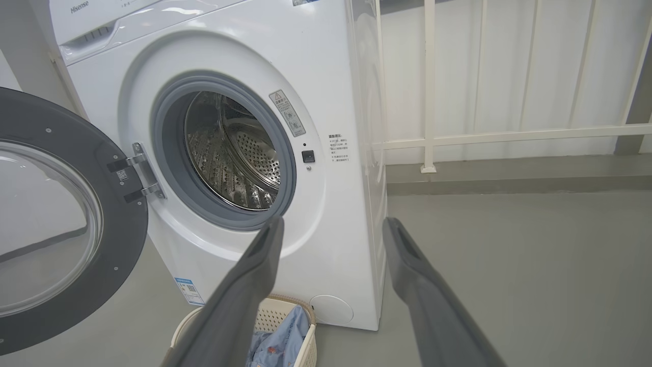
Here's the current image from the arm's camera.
Query: For the log: distance between the light blue clothes near (277, 346) and the cream basket near (280, 311) (cm)? No need to be exact. Spell it out.
Result: Ten centimetres.
Query: The light blue clothes near (277, 346) vs the white washing machine near (336, 82): is the first one nearer the camera? (Y/N)
Result: N.
Query: Estimate how far the white washing machine near (336, 82) lies from the white railing near (509, 135) in the physical scene. I need it in cm. No need to be exact. Spell it out.
Result: One hundred fourteen centimetres.
